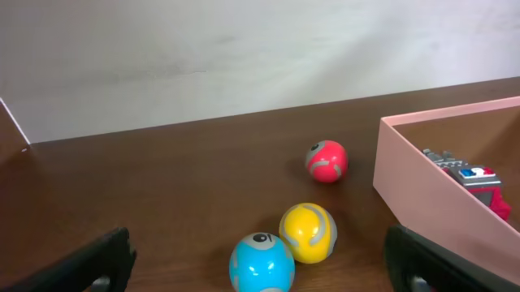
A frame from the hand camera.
**Sweeping upward from the bottom border of the picture, would the yellow ball @ <307, 224> be reached before the red ball @ <327, 161>?**
yes

**If a tag for the gripper must sit beside it facing away from the yellow ball @ <307, 224>, should it go on the gripper's left or right side?**
left

